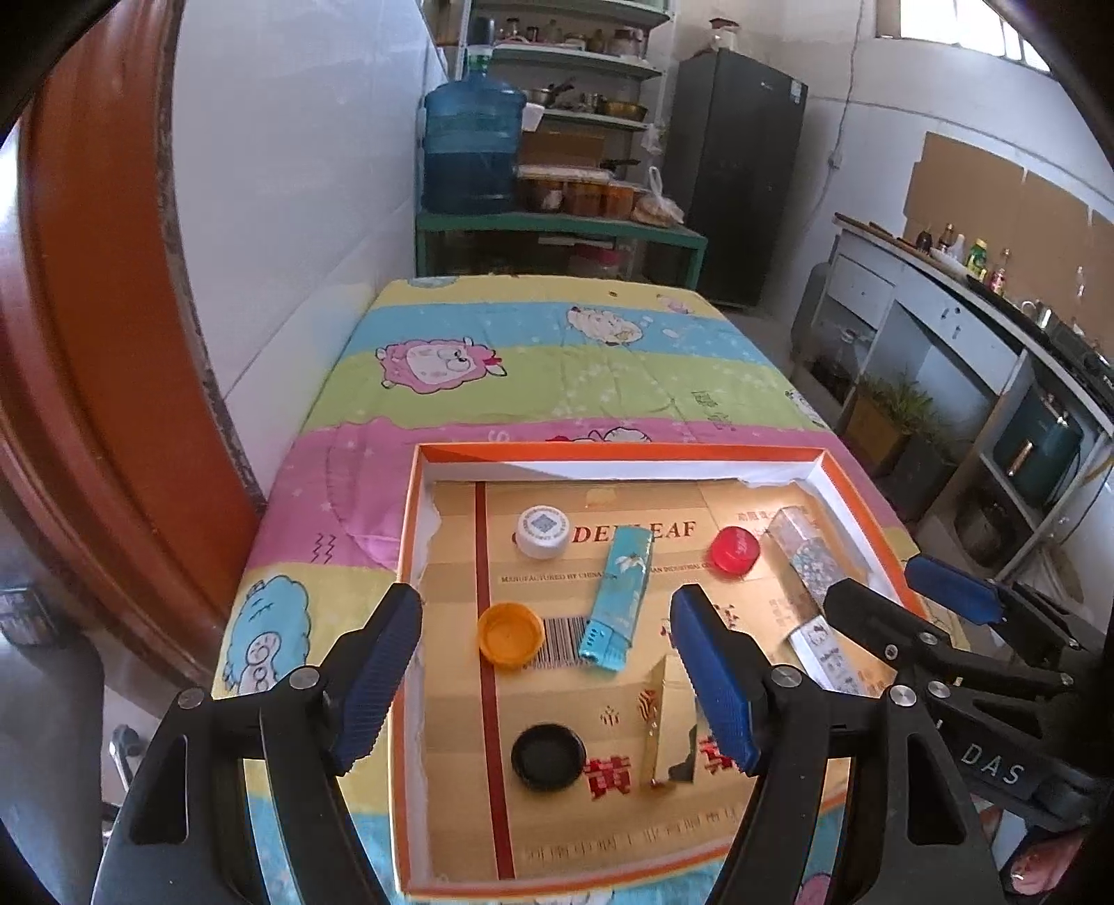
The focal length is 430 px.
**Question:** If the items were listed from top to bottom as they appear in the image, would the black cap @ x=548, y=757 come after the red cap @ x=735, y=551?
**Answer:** Yes

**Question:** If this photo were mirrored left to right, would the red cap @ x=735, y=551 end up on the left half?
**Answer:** Yes

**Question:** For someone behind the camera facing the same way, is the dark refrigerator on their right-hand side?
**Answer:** Yes

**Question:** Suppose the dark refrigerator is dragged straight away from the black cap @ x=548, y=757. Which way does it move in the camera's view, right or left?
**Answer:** Right

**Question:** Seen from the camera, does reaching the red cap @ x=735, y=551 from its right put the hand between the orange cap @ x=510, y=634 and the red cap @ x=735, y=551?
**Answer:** No

